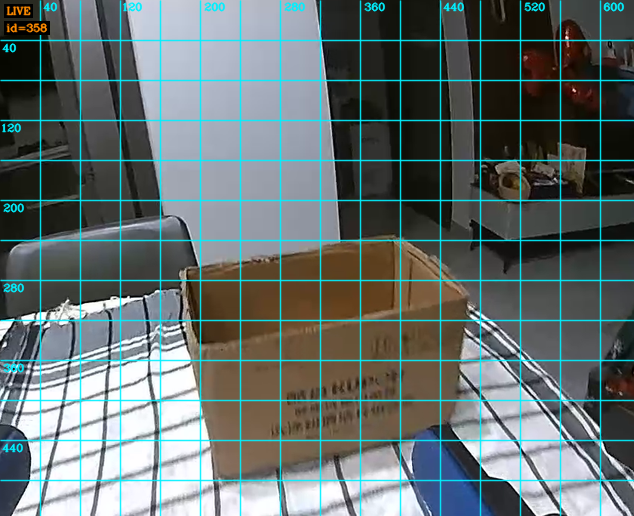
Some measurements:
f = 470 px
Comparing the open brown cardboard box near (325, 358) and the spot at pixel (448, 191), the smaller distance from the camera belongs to the open brown cardboard box near (325, 358).
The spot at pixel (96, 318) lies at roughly 68.3 cm from the camera.
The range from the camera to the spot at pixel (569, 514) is 31.9 cm.
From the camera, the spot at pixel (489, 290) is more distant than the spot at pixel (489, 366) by 171.0 cm.
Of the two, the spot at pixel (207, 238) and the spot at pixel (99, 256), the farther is the spot at pixel (207, 238).
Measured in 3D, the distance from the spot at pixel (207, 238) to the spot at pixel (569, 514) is 139.4 cm.
